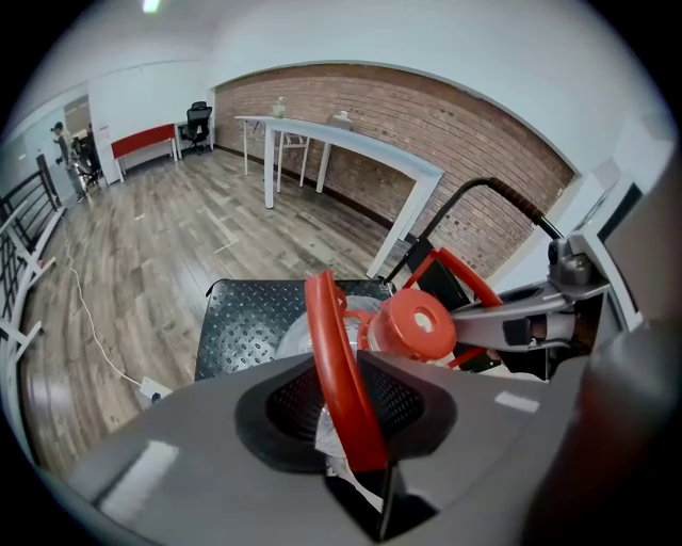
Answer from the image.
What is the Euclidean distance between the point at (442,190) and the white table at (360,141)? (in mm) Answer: They're about 904 millimetres apart.
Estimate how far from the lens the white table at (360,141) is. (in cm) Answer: The white table at (360,141) sits about 61.7 centimetres away.
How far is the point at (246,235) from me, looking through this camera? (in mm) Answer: Looks like 1049 millimetres.
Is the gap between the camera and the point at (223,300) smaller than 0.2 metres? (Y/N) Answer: N.
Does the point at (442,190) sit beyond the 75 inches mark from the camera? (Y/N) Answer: N.
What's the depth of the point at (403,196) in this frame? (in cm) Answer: I'd estimate 134.4 centimetres.
